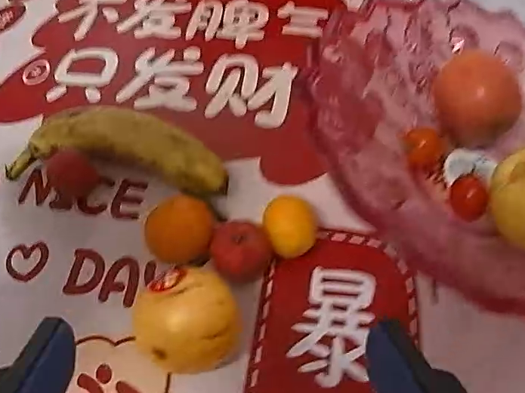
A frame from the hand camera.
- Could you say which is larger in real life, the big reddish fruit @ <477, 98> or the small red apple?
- the big reddish fruit
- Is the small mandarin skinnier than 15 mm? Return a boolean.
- false
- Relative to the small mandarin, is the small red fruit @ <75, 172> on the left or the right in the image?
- left
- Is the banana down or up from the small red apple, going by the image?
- up
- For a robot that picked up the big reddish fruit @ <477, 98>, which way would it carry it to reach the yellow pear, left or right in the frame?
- left
